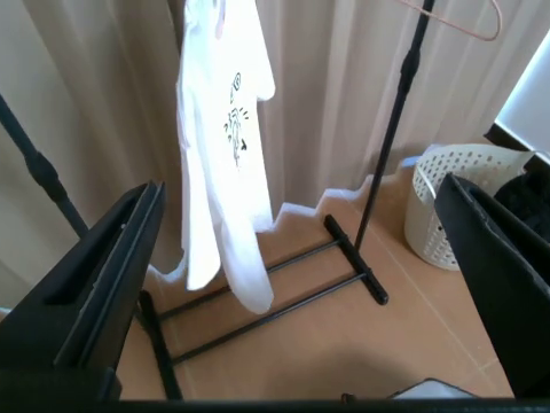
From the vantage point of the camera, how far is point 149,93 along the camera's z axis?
0.919 m

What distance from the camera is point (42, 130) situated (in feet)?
2.781

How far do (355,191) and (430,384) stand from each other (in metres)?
0.896

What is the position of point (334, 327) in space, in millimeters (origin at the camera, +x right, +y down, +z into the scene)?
(201, 411, 1277)

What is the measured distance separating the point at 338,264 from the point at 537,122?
1084 millimetres

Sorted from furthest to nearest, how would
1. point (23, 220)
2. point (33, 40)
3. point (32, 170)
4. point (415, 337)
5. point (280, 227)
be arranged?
point (280, 227) > point (415, 337) > point (23, 220) > point (33, 40) > point (32, 170)

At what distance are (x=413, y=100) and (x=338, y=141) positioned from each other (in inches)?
12.06

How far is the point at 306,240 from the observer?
149.9cm

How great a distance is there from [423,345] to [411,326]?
0.070 metres

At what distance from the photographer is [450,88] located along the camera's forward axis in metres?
1.442

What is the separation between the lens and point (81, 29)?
2.425 ft

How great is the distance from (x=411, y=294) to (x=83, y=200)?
3.689 feet

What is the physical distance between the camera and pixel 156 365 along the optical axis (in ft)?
3.947

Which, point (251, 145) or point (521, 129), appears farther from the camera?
point (521, 129)

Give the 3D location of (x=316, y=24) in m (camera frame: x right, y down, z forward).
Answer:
(0.109, -0.474, 0.977)

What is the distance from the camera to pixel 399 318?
1294 millimetres

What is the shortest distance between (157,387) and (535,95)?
185.2 centimetres

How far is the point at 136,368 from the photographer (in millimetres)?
1200

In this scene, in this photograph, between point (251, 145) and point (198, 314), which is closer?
point (251, 145)

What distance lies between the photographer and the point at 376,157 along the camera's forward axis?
1.582 meters

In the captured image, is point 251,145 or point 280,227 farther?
point 280,227

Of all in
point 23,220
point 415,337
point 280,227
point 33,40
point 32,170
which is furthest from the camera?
point 280,227

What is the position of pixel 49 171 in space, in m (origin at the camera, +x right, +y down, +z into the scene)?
(-0.358, -0.056, 0.591)
